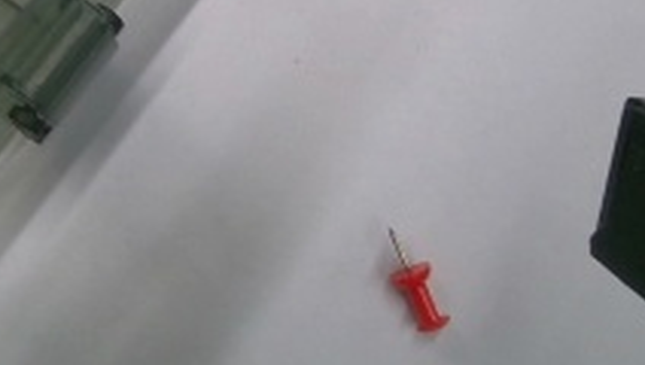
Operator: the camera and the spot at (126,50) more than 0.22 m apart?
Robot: Nope
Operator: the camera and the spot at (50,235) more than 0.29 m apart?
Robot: Nope
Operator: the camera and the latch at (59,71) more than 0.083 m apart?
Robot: Yep
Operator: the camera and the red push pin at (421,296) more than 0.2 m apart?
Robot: Nope
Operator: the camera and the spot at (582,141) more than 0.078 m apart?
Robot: Yep
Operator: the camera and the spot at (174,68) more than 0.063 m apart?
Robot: Yep
